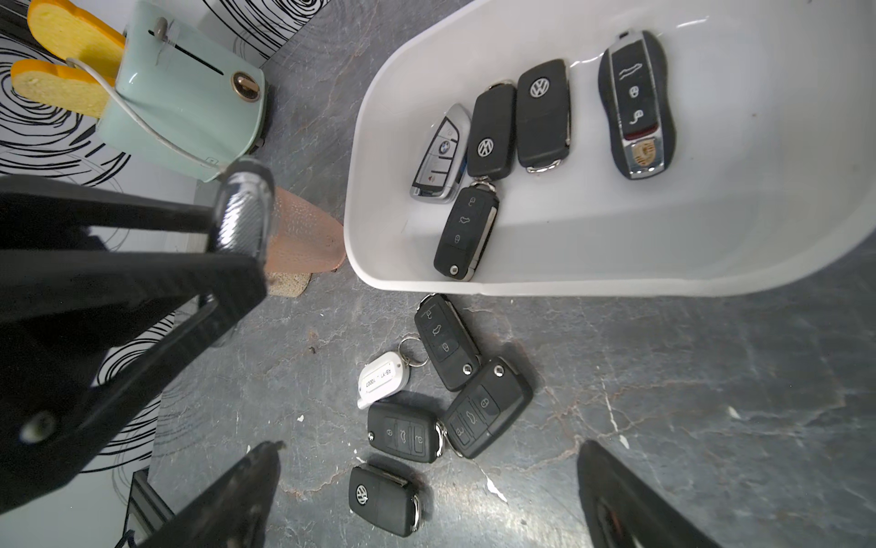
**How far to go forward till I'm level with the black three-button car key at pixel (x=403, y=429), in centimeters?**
9.3 centimeters

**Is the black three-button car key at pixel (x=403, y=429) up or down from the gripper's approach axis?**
Down

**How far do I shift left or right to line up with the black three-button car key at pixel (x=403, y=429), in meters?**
Left: 0.021 meters

